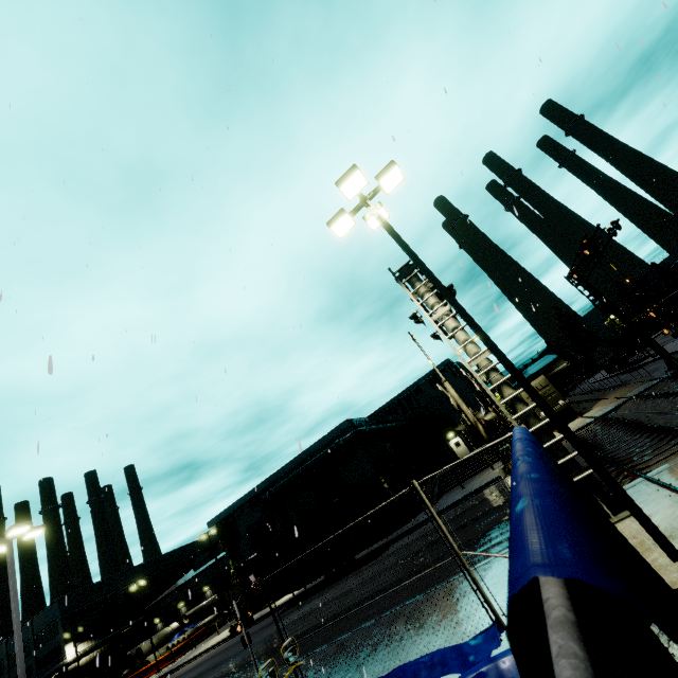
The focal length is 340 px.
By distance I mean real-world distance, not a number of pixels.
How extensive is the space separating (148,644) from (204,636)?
8652 millimetres

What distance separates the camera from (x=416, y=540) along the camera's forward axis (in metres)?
21.8

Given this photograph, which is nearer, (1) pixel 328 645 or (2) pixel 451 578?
(2) pixel 451 578

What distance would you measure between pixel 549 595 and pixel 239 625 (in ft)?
56.8

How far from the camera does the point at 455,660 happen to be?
6.52m

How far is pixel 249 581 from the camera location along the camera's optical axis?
37094 mm

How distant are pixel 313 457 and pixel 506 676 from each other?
1284 inches

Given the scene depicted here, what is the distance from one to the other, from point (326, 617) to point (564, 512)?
71.1ft

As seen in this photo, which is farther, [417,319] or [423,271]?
[417,319]

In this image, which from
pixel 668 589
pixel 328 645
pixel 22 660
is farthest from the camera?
pixel 22 660

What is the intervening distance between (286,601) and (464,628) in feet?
94.3

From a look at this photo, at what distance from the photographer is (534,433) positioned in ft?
30.1

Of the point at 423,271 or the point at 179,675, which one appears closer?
the point at 423,271

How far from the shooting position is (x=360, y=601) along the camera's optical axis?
53.4 feet

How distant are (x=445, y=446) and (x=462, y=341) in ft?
122

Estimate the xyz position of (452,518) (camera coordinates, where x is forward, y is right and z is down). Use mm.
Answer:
(21469, 7212, 11372)

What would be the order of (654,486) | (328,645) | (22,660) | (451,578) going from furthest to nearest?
(22,660) → (328,645) → (451,578) → (654,486)

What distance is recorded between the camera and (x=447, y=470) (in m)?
36.9

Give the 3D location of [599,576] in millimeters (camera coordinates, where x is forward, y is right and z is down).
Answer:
(468, 359, 328)

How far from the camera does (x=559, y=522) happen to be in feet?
2.15

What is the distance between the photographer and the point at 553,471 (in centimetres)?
131

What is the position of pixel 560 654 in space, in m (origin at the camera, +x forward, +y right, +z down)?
(0.37, 0.24, 0.34)

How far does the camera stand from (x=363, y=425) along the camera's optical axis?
3775 cm
